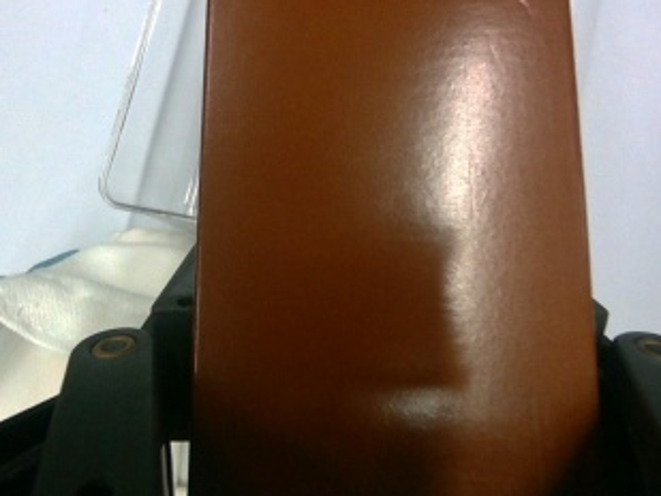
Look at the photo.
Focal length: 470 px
- the brown box at (390, 240)/the point at (187, 142) closer to camera: brown box at (390, 240)
- farther of the point at (426, 452) and the point at (90, 302): point at (90, 302)
- camera depth of the point at (356, 261) (meters): 0.071
- the point at (638, 33) distance from lens (meters): 0.237
